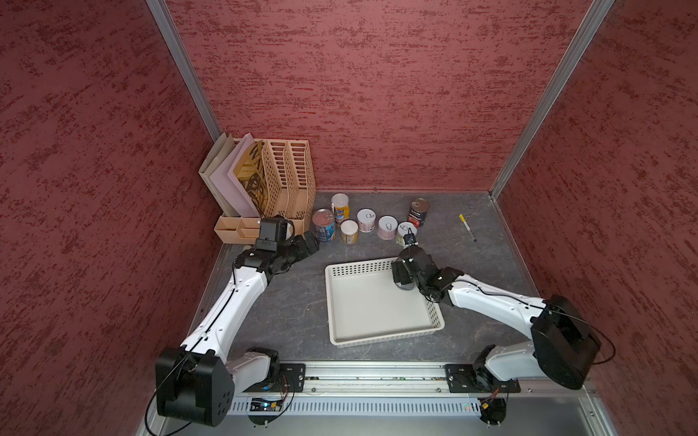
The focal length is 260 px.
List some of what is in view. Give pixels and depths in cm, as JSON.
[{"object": "yellow labelled tall can", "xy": [340, 201], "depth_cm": 100.8}, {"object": "white perforated plastic basket", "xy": [366, 304], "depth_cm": 90.1}, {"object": "dark red labelled can", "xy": [420, 206], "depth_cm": 103.9}, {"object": "brown patterned magazine", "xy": [249, 171], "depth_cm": 98.4}, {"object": "aluminium front rail", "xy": [319, 378], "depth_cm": 76.8}, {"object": "small yellow can white lid", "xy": [349, 228], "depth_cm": 101.1}]
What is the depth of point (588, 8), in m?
0.731
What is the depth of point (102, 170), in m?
0.577
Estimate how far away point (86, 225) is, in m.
0.545
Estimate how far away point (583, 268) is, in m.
0.786
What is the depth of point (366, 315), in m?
0.868
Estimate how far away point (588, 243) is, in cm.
76.6
